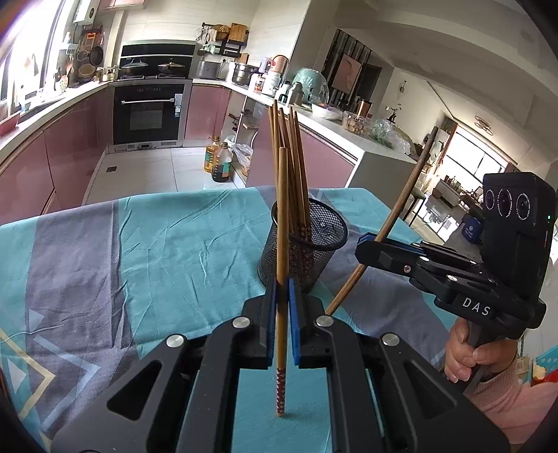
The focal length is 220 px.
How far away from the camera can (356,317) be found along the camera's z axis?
0.253 metres

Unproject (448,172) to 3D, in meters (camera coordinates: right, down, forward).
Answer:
(4.698, -1.495, 4.523)

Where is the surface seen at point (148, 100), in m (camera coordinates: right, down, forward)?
(-1.281, -1.211, 1.520)

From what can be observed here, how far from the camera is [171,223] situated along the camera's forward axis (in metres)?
0.283

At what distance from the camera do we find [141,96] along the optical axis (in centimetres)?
145.5

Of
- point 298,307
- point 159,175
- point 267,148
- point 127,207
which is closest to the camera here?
point 298,307

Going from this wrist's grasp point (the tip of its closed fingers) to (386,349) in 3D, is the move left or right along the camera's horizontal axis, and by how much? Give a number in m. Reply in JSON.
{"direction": "right", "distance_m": 0.037}

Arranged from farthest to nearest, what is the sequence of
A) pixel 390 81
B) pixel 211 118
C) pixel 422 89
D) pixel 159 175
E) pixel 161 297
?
pixel 422 89 > pixel 390 81 > pixel 211 118 > pixel 159 175 > pixel 161 297

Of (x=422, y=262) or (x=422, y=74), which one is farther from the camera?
(x=422, y=74)

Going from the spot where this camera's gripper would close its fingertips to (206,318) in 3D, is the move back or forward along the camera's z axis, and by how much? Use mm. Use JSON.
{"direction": "forward", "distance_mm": 71}

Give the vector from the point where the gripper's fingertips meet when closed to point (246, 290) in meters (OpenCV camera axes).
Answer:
(-0.041, 0.041, 0.114)

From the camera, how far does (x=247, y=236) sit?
31.3cm

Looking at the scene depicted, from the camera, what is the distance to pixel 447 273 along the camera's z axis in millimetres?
100

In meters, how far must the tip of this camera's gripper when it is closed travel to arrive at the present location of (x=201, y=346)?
0.070

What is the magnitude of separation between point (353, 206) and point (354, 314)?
0.961 feet

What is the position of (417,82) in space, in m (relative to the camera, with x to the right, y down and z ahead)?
(3.220, -3.367, 3.415)

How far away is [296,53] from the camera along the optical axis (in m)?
1.328

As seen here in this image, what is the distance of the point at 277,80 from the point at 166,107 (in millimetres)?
1130

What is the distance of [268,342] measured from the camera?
71 millimetres

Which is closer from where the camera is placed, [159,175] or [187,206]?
[187,206]

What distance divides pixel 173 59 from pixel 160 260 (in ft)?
8.089

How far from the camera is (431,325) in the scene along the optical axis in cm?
26.3

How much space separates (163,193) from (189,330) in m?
0.222

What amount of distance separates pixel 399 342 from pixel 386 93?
4.902m

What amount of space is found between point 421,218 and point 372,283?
381.3 cm

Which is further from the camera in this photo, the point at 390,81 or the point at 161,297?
the point at 390,81

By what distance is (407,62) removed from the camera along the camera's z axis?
2576 millimetres
